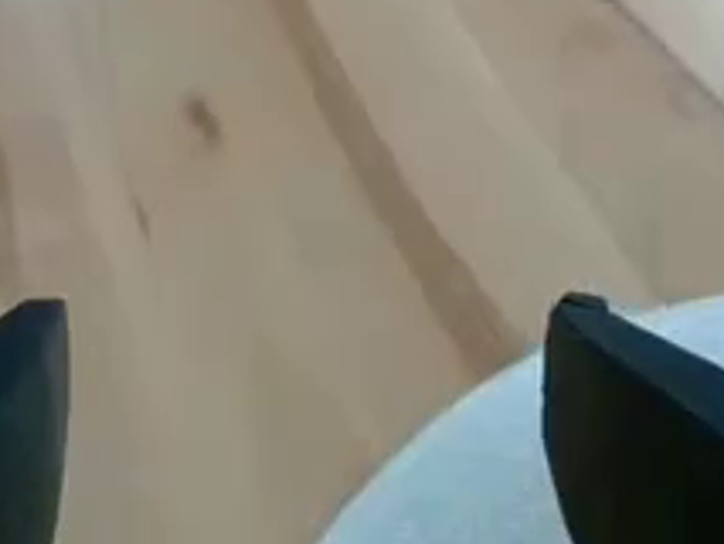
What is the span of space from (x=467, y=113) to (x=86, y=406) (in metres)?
0.147

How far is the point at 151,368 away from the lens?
0.935 ft

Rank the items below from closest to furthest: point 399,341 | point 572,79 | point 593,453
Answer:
point 593,453 < point 399,341 < point 572,79

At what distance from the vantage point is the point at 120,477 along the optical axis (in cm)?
26.7

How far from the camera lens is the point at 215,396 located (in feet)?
0.924

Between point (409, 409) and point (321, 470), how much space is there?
28mm

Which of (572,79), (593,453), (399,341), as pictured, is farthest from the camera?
(572,79)

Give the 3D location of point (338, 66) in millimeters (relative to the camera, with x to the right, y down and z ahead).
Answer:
(-8, -66, 354)

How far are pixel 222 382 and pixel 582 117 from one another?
0.463ft

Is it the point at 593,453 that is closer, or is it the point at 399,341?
the point at 593,453

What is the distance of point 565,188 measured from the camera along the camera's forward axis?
0.328 meters

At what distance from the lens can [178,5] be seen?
367 mm

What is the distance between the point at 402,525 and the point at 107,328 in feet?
0.301

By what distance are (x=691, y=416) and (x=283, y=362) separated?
209mm

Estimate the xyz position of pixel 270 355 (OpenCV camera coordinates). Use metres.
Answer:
(-0.025, 0.021, 0.289)

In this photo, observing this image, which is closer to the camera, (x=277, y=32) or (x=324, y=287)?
(x=324, y=287)

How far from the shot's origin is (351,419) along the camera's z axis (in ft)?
0.920

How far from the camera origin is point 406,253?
312 millimetres

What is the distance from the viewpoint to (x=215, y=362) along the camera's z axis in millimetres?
287

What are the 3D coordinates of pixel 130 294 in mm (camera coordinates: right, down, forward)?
(-63, 6, 298)

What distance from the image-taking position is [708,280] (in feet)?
1.023
